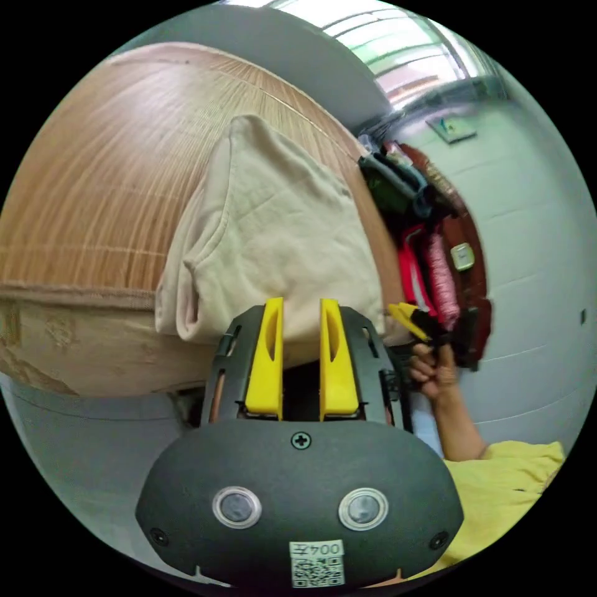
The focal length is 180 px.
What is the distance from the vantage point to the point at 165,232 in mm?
159

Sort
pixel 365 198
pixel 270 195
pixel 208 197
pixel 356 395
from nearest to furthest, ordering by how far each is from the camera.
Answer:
pixel 356 395
pixel 208 197
pixel 270 195
pixel 365 198

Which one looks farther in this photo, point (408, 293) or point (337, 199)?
point (408, 293)

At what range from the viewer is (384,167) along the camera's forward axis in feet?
2.42

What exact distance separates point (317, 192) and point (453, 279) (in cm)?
104.6

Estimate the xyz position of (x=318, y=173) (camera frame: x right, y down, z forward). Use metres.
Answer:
(0.041, -0.294, 0.328)

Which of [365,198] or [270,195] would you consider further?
[365,198]

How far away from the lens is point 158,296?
13.8 cm

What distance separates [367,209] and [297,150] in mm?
576

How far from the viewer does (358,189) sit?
28.19 inches

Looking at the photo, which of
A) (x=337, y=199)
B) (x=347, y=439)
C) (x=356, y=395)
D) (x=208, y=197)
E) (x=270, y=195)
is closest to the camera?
(x=347, y=439)

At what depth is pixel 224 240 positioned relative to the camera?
0.15m

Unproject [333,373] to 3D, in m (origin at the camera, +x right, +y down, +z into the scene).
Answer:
(0.015, 0.031, 0.075)

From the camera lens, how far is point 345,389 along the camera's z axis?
0.225 ft

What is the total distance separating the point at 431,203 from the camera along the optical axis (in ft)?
2.75

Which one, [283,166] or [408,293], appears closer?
[283,166]

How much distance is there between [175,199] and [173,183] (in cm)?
3.2

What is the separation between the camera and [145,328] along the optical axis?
0.13 m

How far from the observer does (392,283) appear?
27.46 inches

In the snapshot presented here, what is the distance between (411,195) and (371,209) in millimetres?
352

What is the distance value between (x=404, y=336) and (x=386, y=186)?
84.6 cm

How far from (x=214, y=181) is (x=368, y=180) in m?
1.04

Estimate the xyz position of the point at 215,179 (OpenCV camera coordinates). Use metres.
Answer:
(-0.095, -0.140, 0.153)
